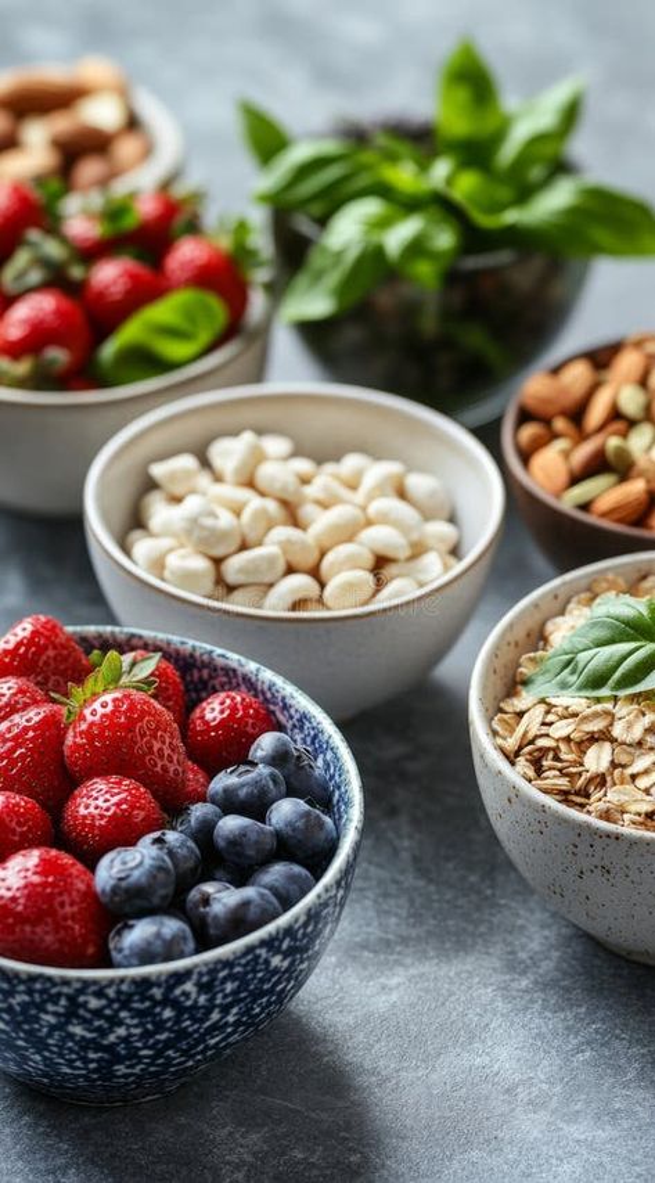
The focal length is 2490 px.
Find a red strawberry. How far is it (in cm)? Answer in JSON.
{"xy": [108, 816], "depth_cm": 57.1}
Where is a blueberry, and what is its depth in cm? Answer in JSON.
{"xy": [150, 941], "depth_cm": 54.7}
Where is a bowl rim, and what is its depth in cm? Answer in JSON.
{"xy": [299, 394], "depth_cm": 74.3}
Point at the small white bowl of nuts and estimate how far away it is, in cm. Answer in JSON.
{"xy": [301, 532], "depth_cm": 69.4}
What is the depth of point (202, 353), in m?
0.775
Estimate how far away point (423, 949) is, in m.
0.635
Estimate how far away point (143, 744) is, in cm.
58.9
